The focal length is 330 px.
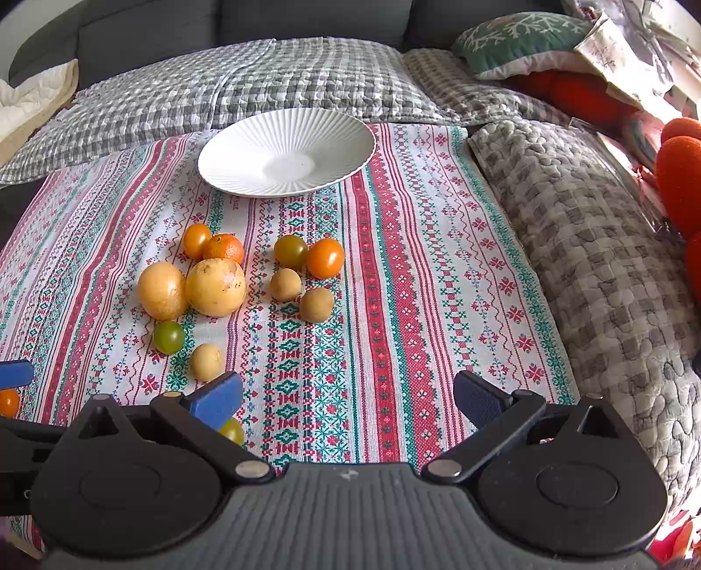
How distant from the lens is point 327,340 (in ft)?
0.836

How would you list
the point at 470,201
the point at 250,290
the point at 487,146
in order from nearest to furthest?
the point at 250,290 < the point at 470,201 < the point at 487,146

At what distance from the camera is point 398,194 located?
0.345m

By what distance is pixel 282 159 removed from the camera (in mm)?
395

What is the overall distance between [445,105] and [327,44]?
0.439 m

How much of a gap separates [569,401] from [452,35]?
0.955 metres

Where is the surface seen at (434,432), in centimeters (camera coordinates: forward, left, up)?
(21.0, -6.1, -9.4)

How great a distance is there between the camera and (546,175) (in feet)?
1.039

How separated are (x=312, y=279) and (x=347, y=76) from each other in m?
0.398

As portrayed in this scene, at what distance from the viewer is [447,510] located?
0.045m

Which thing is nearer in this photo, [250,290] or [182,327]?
[182,327]

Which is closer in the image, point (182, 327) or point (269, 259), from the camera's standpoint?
point (182, 327)

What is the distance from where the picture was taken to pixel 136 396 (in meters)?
0.214

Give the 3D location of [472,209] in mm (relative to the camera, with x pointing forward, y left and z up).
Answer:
(337, -140, 99)

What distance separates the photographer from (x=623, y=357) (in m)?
0.196

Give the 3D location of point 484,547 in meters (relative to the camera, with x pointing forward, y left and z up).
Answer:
(0.035, -0.020, -0.037)

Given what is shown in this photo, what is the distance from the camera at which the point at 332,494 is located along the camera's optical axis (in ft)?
0.164

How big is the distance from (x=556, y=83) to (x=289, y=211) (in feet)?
1.858

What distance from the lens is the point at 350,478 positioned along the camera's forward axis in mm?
54

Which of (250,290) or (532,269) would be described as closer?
(250,290)

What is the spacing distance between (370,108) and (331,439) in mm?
447

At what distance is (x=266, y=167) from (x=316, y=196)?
0.330 ft

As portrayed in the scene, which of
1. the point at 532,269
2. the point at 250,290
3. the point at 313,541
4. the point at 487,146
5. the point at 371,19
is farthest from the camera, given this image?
the point at 371,19
